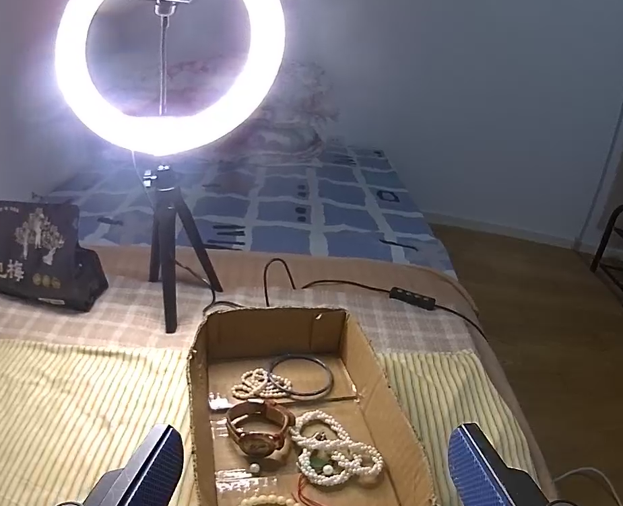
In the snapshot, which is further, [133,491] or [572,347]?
[572,347]

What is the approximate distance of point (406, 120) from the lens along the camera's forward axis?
165.3 cm

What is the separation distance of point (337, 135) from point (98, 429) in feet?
5.034

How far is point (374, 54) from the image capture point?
1.535 metres

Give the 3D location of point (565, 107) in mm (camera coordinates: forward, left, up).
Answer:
(1560, -1138, 710)

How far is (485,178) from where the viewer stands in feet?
5.744

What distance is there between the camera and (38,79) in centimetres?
83.6

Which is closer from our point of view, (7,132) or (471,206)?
(7,132)

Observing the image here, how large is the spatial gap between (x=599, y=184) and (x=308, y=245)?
1742 mm

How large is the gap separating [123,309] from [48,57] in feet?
2.703

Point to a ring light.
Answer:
[169,42]

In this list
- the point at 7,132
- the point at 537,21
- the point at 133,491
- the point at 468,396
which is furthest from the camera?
the point at 537,21

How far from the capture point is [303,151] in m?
1.227

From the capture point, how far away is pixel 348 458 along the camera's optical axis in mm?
337

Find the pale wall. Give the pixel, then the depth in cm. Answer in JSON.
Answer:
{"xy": [459, 40], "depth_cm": 148.2}

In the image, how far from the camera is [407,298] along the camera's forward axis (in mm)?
600

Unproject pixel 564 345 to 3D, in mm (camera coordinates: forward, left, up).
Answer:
(1115, -805, -265)

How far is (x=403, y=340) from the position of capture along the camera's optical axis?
1.691 ft

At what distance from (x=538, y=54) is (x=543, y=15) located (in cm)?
19.2

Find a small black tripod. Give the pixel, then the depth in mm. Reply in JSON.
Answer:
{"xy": [168, 243], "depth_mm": 490}
